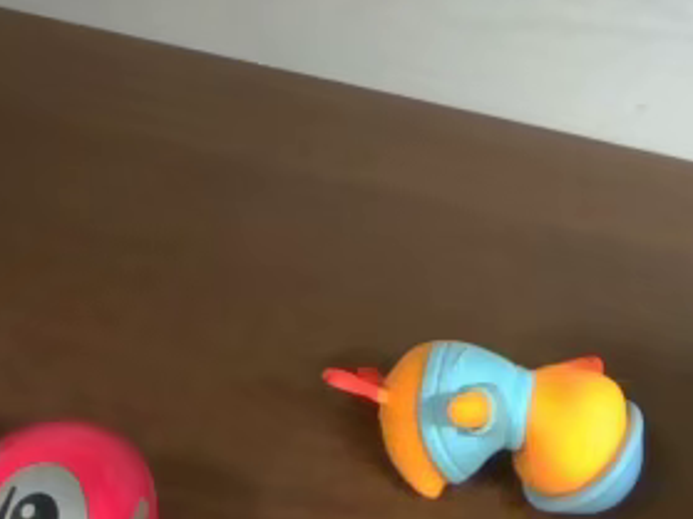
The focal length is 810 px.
Which is the more distant of the surface at 130,321 and the surface at 671,145?
the surface at 671,145
Which is the more distant of the surface at 455,294 and the surface at 219,433?
the surface at 455,294
Which is the more distant of the surface at 122,420 and the surface at 122,80?
the surface at 122,80
The surface at 517,187 — depth?
0.524 m
How far apart, point to point, are the surface at 671,145 and the surface at 455,294?
0.284 m
